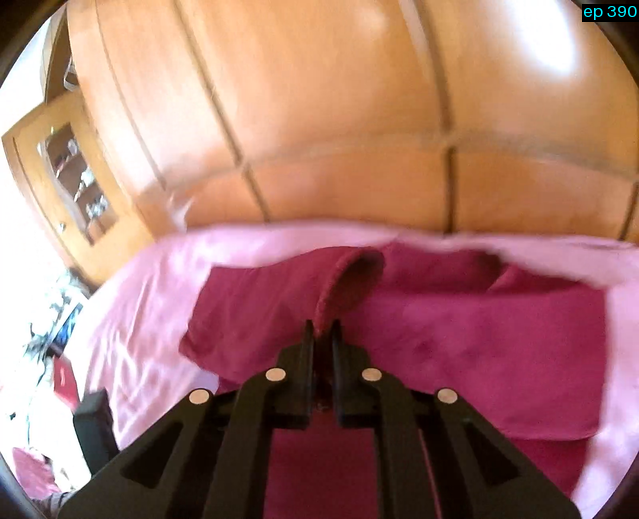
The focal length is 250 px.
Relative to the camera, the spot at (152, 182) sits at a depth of 61.9 centimeters.
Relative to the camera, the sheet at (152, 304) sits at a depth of 40.5 centimeters.
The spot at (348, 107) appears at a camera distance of 29.8 centimeters.
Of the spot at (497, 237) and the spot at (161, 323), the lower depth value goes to the spot at (497, 237).
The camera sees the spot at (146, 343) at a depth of 32.7 centimeters.
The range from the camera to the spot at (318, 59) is 25.2 centimeters.
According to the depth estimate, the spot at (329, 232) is 37.2 centimeters from the camera.
